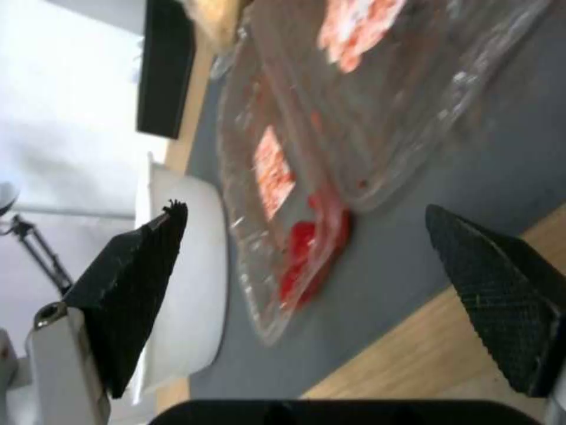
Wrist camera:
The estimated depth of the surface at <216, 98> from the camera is 43.1 cm.
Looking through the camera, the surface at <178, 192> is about 33.4 cm away.
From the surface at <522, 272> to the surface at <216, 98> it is 41.6 cm.
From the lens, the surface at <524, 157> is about 10.0 cm away.
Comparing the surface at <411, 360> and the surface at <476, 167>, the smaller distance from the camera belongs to the surface at <476, 167>.
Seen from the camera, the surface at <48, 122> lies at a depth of 73.5 cm.
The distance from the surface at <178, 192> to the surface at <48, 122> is 64.9 cm.
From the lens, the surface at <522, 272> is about 7.5 cm away.
